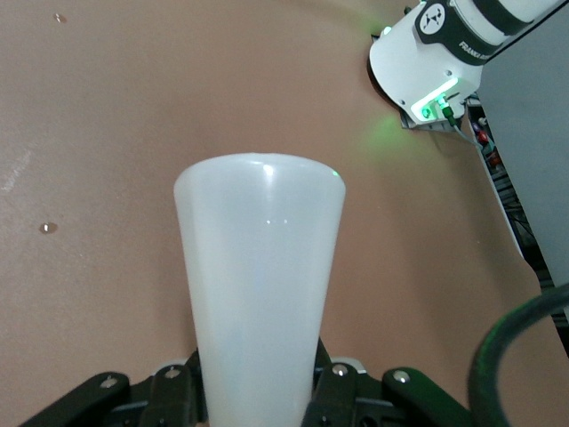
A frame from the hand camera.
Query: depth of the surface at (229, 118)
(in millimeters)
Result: That's 397 mm.
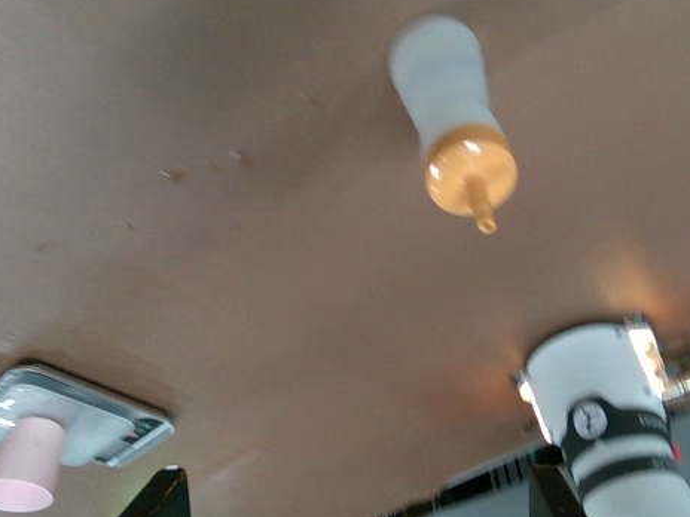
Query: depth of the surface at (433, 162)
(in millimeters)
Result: That's 319 mm.
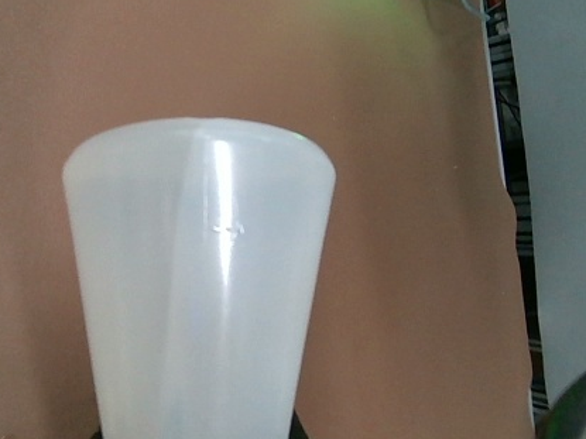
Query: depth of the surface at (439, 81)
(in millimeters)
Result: That's 642 mm.
